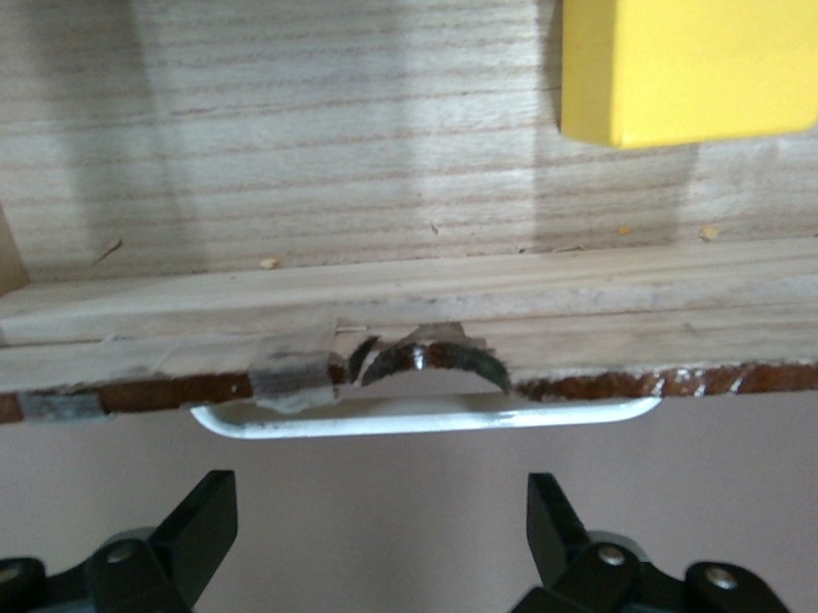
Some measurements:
to point at the white handle located at (427, 416) how must the gripper move in left right and up down
Give it in m. Right by 0.017 meters; up by 0.010 meters
Measured only along the gripper's pointing direction, how far away from the fingertips is the white handle located at (427, 416), in m? 0.059 meters
